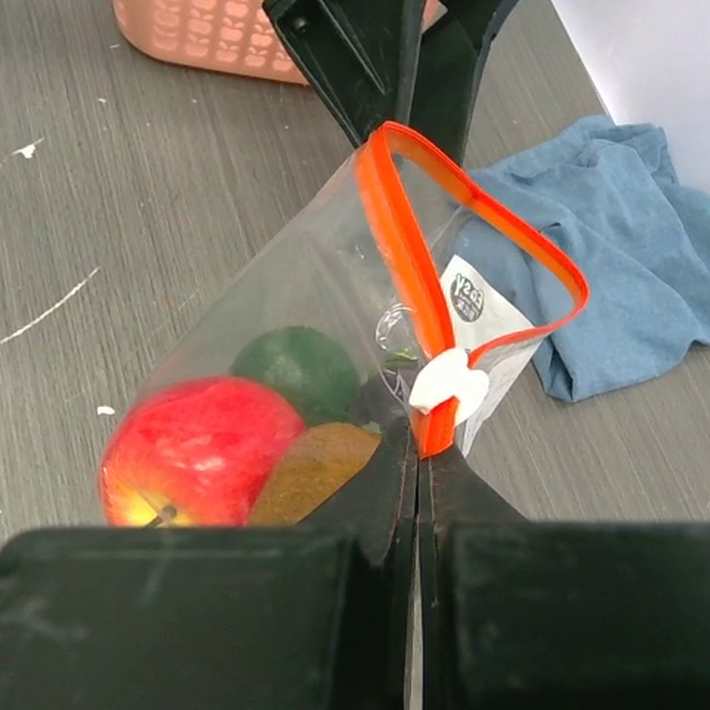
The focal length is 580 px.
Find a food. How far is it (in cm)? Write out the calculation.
Pixel: (190, 459)
Edge pixels: (105, 452), (288, 449)
Size in pixels = sqrt((288 - 105)^2 + (452 - 449)^2) = 183 px
True size: about 6.8 cm
Distance = focal length * true size / size in pixels = 580 * 6.8 / 183 = 21.6 cm
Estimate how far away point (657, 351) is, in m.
0.551
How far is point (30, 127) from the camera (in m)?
0.391
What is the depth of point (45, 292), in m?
0.355
